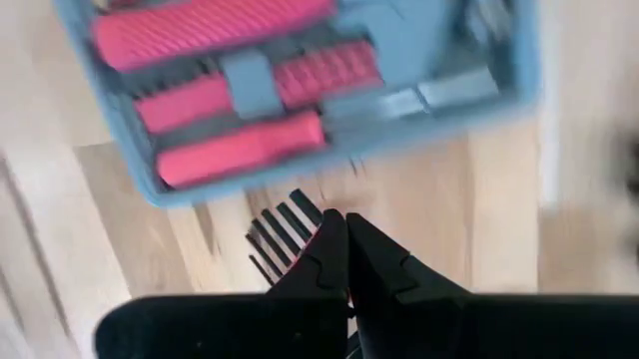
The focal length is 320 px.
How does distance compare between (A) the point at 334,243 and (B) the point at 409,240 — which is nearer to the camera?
(A) the point at 334,243

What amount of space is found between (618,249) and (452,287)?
200mm

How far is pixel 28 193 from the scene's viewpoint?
0.658 feet

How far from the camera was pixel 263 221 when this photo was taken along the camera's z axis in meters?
0.199

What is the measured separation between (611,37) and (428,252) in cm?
14.5

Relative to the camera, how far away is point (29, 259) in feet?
0.699

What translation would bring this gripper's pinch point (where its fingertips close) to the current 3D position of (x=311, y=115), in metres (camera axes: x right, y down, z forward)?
(-0.014, -0.050, 0.048)

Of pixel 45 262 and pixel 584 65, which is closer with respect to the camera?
pixel 584 65

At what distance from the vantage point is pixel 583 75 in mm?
166

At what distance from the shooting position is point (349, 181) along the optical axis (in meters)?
0.190

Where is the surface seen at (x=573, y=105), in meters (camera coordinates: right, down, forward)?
(0.135, -0.040, 0.170)

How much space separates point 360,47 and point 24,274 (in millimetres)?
260

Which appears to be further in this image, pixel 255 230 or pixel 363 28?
pixel 255 230

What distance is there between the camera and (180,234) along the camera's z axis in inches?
8.01

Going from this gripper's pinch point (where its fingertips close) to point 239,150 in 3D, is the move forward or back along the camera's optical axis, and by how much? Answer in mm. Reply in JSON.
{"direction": "forward", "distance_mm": 48}

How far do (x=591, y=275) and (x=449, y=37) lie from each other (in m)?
0.171

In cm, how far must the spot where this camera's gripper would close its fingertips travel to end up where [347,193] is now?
8.3

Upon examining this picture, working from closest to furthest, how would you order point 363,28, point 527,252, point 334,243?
point 334,243, point 363,28, point 527,252

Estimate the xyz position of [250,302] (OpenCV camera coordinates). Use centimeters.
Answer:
(-0.8, 1.4, 3.6)

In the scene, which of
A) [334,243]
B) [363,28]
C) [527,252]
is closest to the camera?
[334,243]

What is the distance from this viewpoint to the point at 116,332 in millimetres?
36

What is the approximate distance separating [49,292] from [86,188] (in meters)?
0.085

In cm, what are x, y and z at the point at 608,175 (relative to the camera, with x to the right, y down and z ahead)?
(16.2, -0.3, 18.0)

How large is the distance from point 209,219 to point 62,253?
0.341ft

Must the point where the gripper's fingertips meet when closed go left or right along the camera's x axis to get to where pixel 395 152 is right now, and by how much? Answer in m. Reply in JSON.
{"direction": "right", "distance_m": 0.033}

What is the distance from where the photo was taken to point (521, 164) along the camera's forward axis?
18.2cm

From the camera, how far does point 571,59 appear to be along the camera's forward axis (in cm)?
16.4
